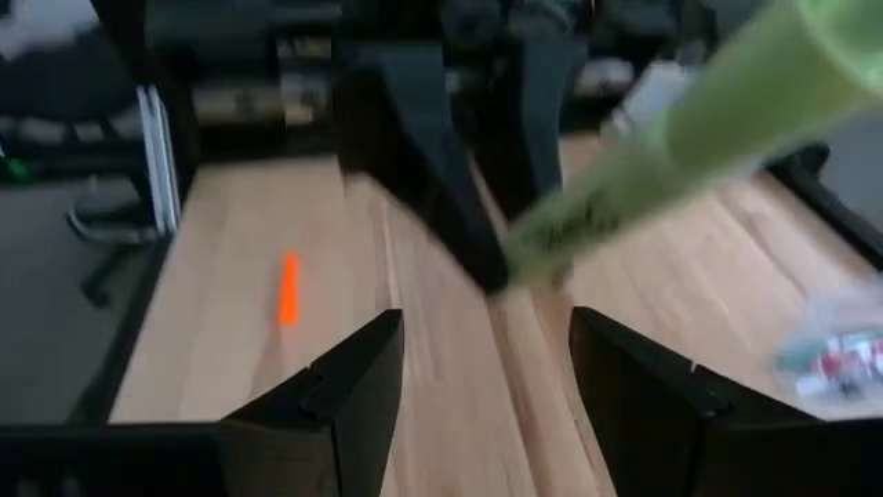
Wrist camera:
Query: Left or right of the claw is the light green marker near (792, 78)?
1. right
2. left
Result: 1.
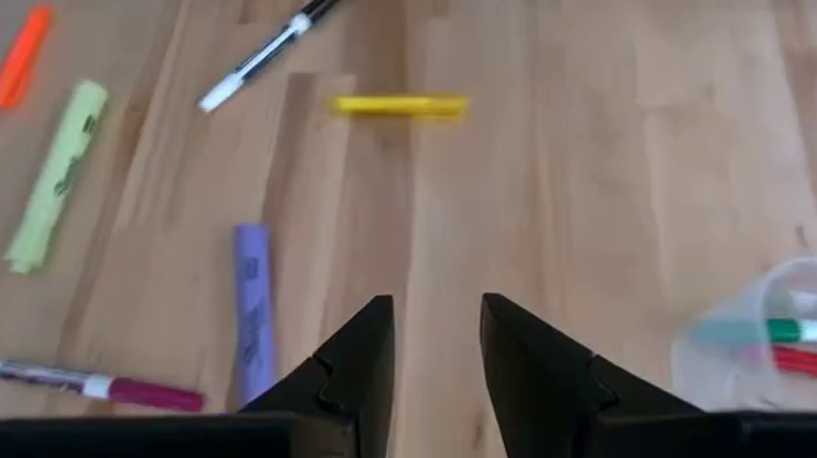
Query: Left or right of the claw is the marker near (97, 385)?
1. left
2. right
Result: 1.
